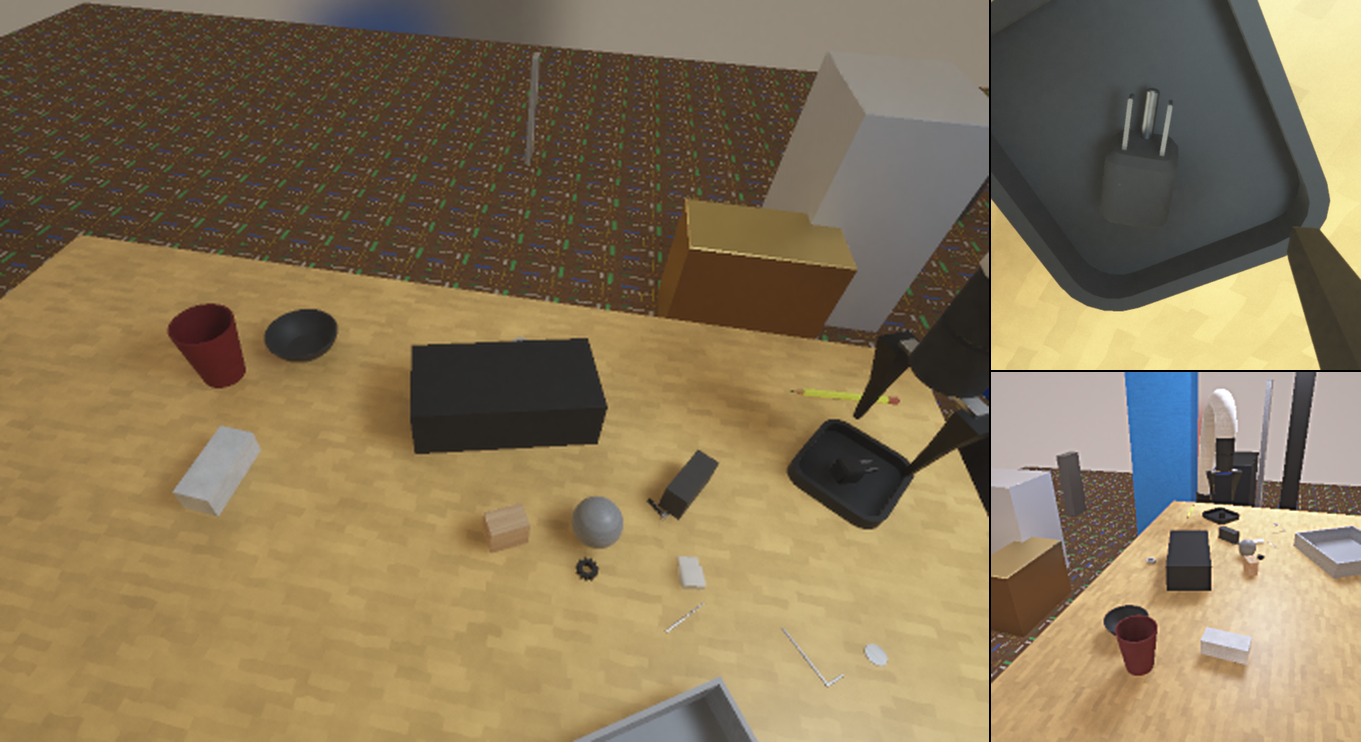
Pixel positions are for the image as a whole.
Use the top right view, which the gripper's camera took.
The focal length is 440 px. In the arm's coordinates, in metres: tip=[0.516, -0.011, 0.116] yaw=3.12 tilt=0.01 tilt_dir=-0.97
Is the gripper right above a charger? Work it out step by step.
Charger: at (1139, 169)
Spot straight below the gripper: (1143, 159)
Offset right in the picture ≈ -0.001 m
Offset up in the picture ≈ -0.003 m
Picture right, in the arm's axes = (cos(yaw), sin(yaw)) = (cos(3.12), sin(3.12)) = (-1.000, 0.022)
Picture up, in the arm's axes = (-sin(yaw), cos(yaw)) = (-0.022, -1.000)
Move = offset right · picture right + offset up · picture up = -0.001 · (-1.000, 0.022) + (-0.003) · (-0.022, -1.000) = (0.001, 0.003) m
New position = tip + move = (0.516, -0.011) + (0.001, 0.003) = (0.517, -0.008) m
Length of the move = √(0.001² + 0.003²) = 0.003 m
Lined up (within 0.02 m)? 0.003 < 0.02, so yes
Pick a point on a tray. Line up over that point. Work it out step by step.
Tray: at (1068, 112)
Spot straight below the gripper: (1143, 159)
Offset right in the picture ≈ -0.030 m
Offset up in the picture ≈ 0.005 m
Picture right, in the arm's axes = (cos(yaw), sin(yaw)) = (cos(3.12), sin(3.12)) = (-1.000, 0.022)
Picture up, in the arm's axes = (-sin(yaw), cos(yaw)) = (-0.022, -1.000)
Move = offset right · picture right + offset up · picture up = -0.030 · (-1.000, 0.022) + 0.005 · (-0.022, -1.000) = (0.030, -0.006) m
New position = tip + move = (0.516, -0.011) + (0.030, -0.006) = (0.546, -0.017) m
Length of the move = √(0.030² + (-0.006)²) = 0.031 m
Lined up before moving (within 0.02 m)? 0.031 ≥ 0.02, so no
